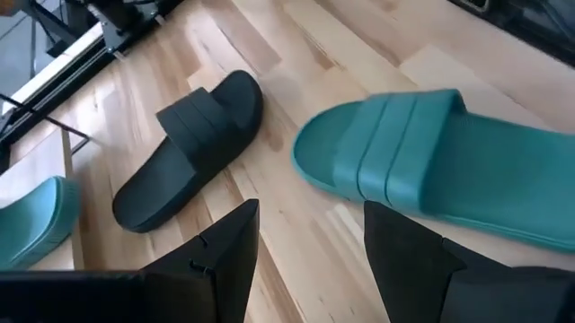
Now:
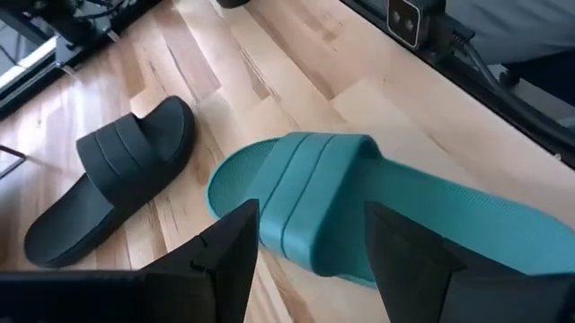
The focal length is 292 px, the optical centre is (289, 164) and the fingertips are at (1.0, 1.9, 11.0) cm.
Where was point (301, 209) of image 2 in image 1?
[403, 158]
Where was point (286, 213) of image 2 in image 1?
[386, 164]
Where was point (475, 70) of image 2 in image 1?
[553, 31]
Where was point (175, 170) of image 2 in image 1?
[248, 138]
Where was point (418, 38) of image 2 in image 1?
[488, 0]
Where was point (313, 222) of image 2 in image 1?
[418, 168]
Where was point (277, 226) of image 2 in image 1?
[379, 177]
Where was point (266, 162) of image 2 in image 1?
[356, 120]
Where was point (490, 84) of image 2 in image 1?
[571, 44]
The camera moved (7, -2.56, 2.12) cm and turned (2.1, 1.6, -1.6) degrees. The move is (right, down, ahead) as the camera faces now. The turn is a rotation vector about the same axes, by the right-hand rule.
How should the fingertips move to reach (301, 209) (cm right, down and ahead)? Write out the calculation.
Match in image 1: (403, 158)
Lens distortion: small
With the camera's turn undone = (403, 158) rotated by (-2.1, -1.6, 1.6) degrees = (394, 172)
Shift in x = 394 - 301 = 93 px
Pixels from centre = 394 - 289 = 105 px
Depth = (focal length * move right - pixels from centre * move ahead) / shift = (292 * 7 - 105 * 2.12) / 93 = (2044 - 222.6) / 93 = 1821.4 / 93 = 19.6 cm
Right of the camera = (x - centre x) * depth / focal length = (301 - 289) * 19.6 / 292 = 0.8 cm
Down from the camera = (y - centre y) * depth / focal length = (209 - 164) * 19.6 / 292 = 3.0 cm
From the fingertips = (right, down, depth) - fingertips = (0.8, 3.0, 19.6) - (1.0, 1.9, 11.0) = (-0.2, 1.1, 8.6) cm
Between the fingers? no
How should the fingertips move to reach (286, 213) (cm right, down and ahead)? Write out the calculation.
Match in image 1: (386, 164)
Lens distortion: small
With the camera's turn undone = (386, 164) rotated by (-2.1, -1.6, 1.6) degrees = (377, 177)
Shift in x = 377 - 286 = 91 px
Pixels from centre = 377 - 289 = 88 px
Depth = (focal length * move right - pixels from centre * move ahead) / shift = (292 * 7 - 88 * 2.12) / 91 = (2044 - 186.56) / 91 = 1857.44 / 91 = 20.4 cm
Right of the camera = (x - centre x) * depth / focal length = (286 - 289) * 20.4 / 292 = -0.2 cm
Down from the camera = (y - centre y) * depth / focal length = (213 - 164) * 20.4 / 292 = 3.4 cm
From the fingertips = (right, down, depth) - fingertips = (-0.2, 3.4, 20.4) - (1.0, 1.9, 11.0) = (-1.2, 1.5, 9.4) cm
Between the fingers? no
